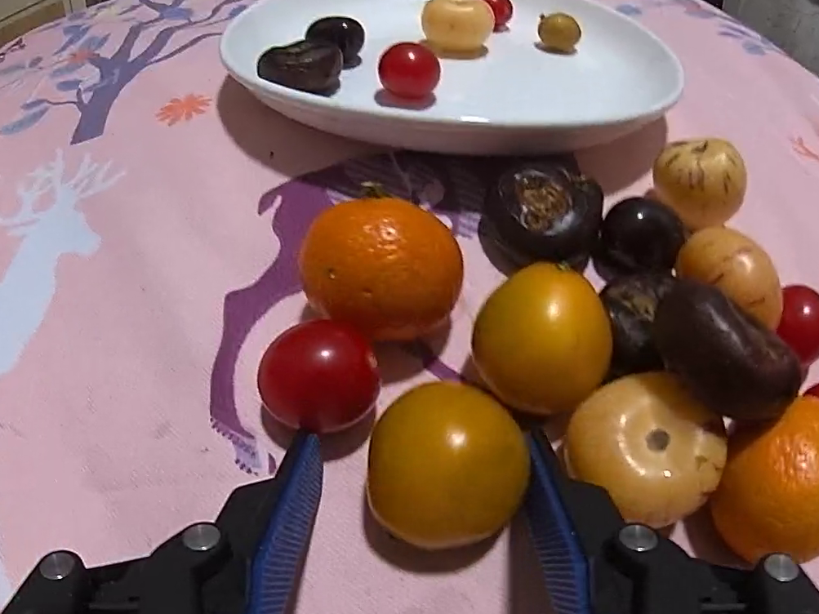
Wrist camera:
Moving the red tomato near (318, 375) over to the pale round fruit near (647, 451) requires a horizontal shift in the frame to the right.
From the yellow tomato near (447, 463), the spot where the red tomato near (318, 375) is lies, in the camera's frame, 2.9 centimetres left, 1.6 centimetres up and 1.8 centimetres forward.
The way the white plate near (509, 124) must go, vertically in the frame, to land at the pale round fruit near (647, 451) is down.
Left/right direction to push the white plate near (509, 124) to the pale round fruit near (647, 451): right.
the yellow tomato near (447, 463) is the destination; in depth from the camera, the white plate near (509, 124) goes closer
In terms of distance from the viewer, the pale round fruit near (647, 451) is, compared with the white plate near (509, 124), closer.
